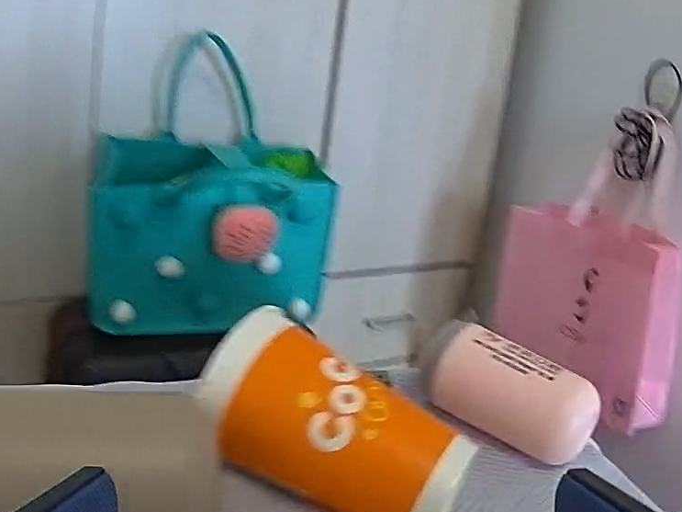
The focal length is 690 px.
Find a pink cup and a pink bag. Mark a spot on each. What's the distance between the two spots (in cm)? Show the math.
Pink cup: pixel (514, 404), depth ~ 41.1 cm
Pink bag: pixel (597, 308), depth ~ 90.1 cm
Difference across the image ~ 26.5 cm
Depth difference = 90.1 - 41.1 = 49.0 cm
Straight-line distance = sqrt(difference across the image**2 + depth difference**2) = sqrt(26.5**2 + 49.0**2) = 55.7 cm
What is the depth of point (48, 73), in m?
0.784
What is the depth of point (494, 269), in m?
1.205
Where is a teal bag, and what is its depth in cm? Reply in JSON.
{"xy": [211, 234], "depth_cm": 76.8}
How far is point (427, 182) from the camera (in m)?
1.141
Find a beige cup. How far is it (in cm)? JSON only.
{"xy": [114, 431], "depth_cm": 28.1}
